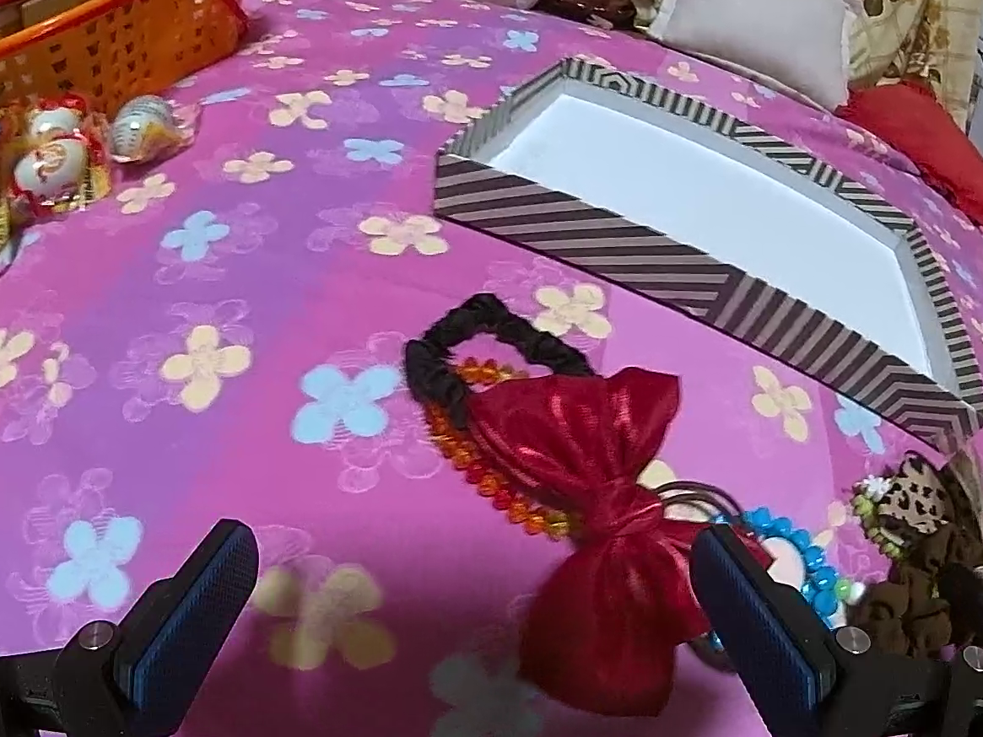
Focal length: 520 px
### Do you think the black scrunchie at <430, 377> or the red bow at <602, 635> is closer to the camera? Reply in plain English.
the red bow

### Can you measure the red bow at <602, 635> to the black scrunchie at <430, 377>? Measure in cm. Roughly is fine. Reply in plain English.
10 cm or so.

